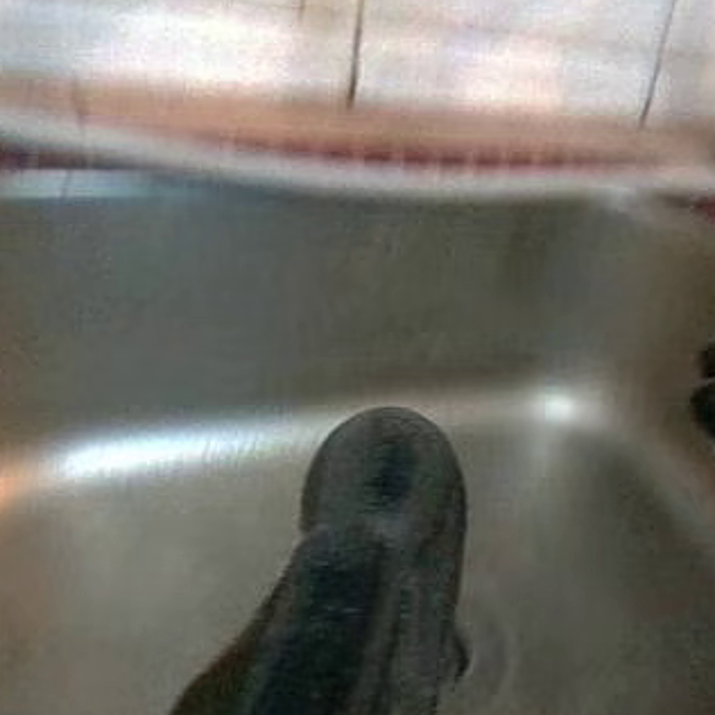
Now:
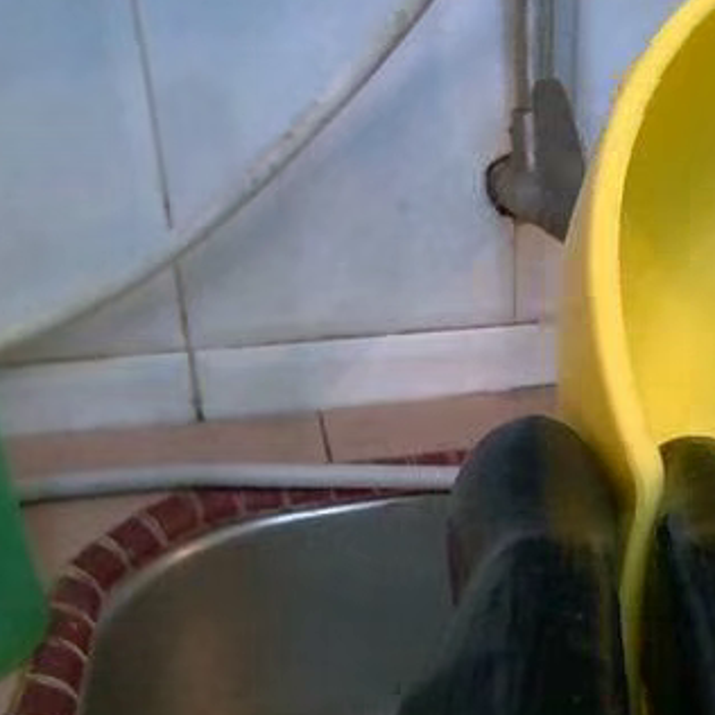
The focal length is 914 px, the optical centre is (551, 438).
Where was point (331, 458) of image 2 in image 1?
[87, 121]
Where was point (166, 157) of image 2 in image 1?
out of view
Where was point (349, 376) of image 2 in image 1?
[106, 38]
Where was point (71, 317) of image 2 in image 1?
out of view
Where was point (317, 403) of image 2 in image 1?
[67, 65]
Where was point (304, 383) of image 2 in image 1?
[50, 37]
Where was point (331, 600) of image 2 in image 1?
[88, 279]
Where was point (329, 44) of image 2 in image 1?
out of view
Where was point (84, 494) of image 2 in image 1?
out of view
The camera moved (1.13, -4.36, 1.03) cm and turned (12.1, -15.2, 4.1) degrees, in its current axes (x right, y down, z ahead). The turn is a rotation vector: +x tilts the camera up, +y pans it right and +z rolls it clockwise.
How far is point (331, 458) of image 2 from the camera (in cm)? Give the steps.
Same point in image 1: (87, 121)
Lens distortion: small
With the camera's turn undone = (87, 121) rotated by (-12.1, 15.2, -4.1) degrees = (363, 365)
Shift in y = 365 - 458 = -93 px
Pixels from centre = 365 - 438 = -73 px
Depth = (focal length * move down - pixels from centre * move ahead) / shift = (914 * (-4.36) - (-73) * 1.03) / (-93) = (-3985.04 - (-75.19)) / (-93) = -3909.85 / (-93) = 42.0 cm
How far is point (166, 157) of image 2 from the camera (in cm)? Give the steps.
Same point in image 1: out of view, so can't triangulate
Estimated depth ~ 39.5 cm
